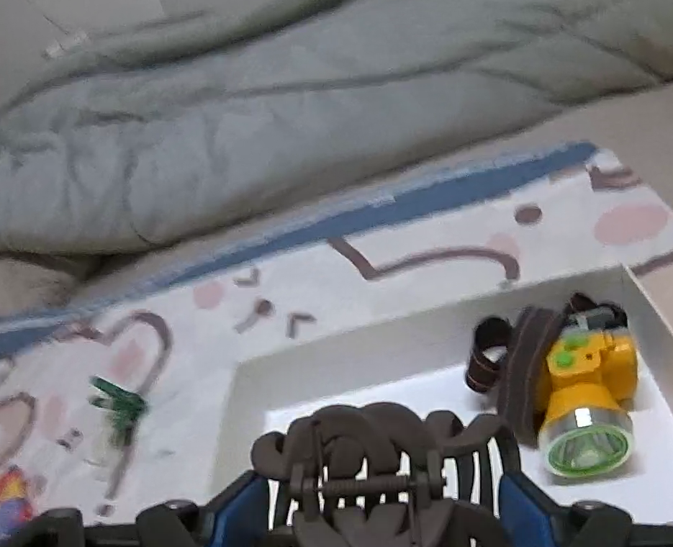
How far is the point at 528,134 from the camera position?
601 mm

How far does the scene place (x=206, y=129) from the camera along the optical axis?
2.255 ft

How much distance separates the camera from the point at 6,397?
1.728 feet

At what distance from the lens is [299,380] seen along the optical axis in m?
0.360

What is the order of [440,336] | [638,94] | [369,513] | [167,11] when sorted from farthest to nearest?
[167,11], [638,94], [440,336], [369,513]

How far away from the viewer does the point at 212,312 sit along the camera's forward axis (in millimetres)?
480

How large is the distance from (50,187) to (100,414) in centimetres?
37.0

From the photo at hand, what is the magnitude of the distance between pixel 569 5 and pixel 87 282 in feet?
2.538

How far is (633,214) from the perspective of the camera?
15.06 inches

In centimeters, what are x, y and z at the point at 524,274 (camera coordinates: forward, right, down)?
(40.1, 14.6, -0.1)

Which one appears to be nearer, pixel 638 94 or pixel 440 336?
pixel 440 336

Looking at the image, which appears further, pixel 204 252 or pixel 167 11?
pixel 167 11

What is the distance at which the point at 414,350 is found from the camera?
345 mm

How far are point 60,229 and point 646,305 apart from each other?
0.679 meters

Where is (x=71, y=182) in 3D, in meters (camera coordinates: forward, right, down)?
(0.667, -0.364, -0.134)

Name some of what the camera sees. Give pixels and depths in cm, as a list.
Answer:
- yellow headlamp (586, 403): 23.6 cm

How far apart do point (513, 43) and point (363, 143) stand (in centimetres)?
23.2

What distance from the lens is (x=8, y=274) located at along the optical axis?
0.666 metres
